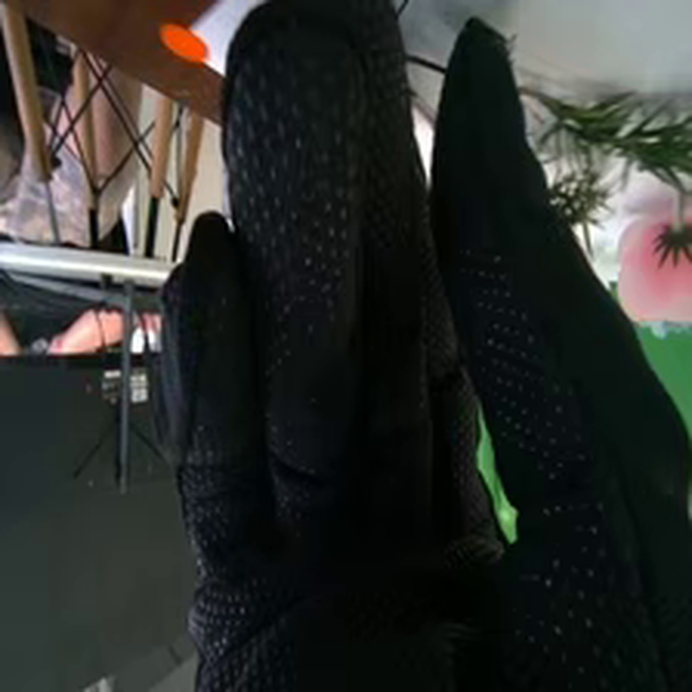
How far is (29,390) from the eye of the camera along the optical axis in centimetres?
62.3

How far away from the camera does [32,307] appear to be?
662 mm

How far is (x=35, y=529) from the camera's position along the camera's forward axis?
0.622m

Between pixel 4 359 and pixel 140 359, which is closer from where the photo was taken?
pixel 4 359

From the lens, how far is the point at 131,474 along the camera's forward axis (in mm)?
731

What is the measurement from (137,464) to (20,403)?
202mm

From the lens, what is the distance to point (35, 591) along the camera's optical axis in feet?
2.029

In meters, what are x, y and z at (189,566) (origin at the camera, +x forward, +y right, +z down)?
(0.809, -0.371, 0.293)

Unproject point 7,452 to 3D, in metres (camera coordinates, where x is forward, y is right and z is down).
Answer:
(0.601, -0.592, 0.106)

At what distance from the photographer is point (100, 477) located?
693mm

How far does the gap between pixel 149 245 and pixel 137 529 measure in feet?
1.112

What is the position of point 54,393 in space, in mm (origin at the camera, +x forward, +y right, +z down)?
(647, -553, 53)

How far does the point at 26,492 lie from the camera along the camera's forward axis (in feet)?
2.018

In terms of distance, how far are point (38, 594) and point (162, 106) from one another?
1.800 feet

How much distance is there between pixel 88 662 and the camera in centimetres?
66.7

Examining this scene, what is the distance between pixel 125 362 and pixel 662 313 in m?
0.822

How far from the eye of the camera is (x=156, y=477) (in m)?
0.766

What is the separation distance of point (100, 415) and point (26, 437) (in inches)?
4.33
